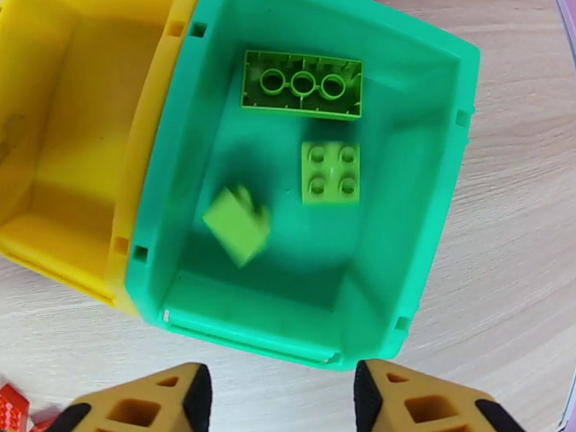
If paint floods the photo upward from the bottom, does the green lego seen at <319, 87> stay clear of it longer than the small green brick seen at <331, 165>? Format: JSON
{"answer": "yes"}
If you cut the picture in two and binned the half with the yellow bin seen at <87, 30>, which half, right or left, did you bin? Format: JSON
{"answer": "left"}
